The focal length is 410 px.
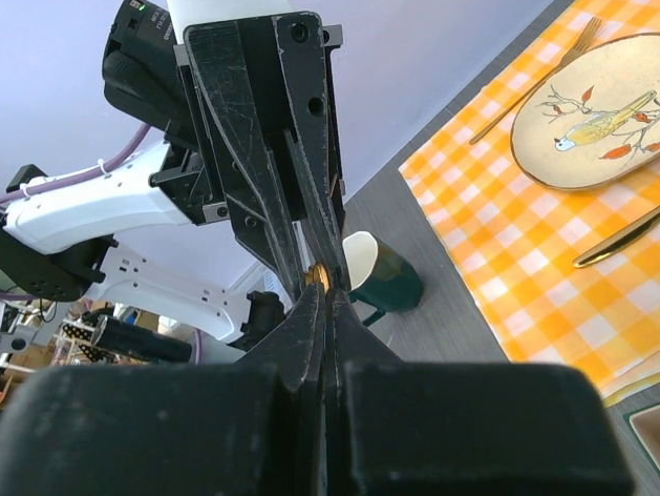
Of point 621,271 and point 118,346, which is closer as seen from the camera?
point 621,271

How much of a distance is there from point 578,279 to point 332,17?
1.682ft

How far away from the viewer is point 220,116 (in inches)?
6.74

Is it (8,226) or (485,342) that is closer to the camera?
(8,226)

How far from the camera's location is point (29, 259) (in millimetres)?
399

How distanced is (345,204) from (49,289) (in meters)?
0.50

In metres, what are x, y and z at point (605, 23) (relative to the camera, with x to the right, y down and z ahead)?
(0.356, -0.289, 0.521)

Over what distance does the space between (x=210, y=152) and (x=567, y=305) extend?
372 millimetres

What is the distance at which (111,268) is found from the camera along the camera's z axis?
0.47m

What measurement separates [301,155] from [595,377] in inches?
13.68

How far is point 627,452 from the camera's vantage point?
32.8 centimetres

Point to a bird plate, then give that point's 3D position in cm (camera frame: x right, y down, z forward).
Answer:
(599,110), at (31.1, -15.8, 46.6)

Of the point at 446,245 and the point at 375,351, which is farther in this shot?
the point at 446,245

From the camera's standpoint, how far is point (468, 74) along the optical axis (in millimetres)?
688

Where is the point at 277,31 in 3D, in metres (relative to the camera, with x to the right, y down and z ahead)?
(-0.022, -0.093, 0.174)

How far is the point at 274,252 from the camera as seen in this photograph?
0.19m

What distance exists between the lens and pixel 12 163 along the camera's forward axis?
651 mm

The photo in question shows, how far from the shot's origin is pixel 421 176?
652mm
